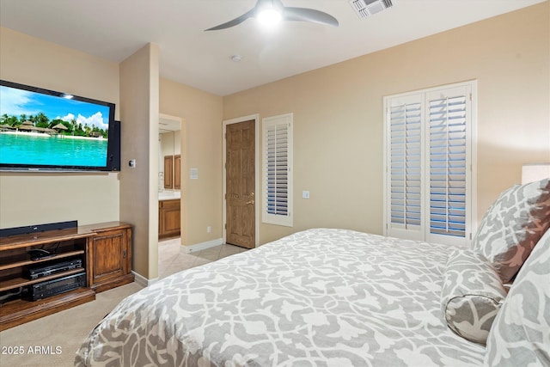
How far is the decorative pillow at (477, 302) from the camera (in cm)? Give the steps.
Edge pixels: (473, 250), (473, 342)
Physical size: about 32.3 cm
Size in pixels = 342 - 250 = 92 px
Focal length: about 250 px
Distance from the camera = focal length * physical size / size in pixels = 250 * 32.3 / 92 = 87.8 cm
